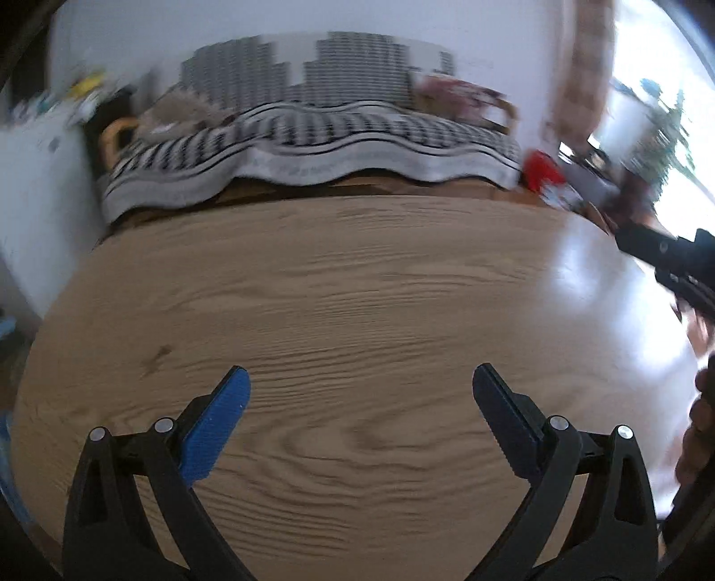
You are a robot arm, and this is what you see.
- For this image, determine the depth of pixel (248, 129). (in millimeters) A rough figure will do.
- approximately 718 mm
- Which is closest to the camera between pixel (386, 162) and pixel (377, 478)?
- pixel (377, 478)
- What depth would a depth sensor at the camera report for pixel (329, 86) in millimeters? A rough figure will do.
- approximately 1036 mm
- farther from camera: pixel (393, 446) than pixel (330, 519)?
- yep
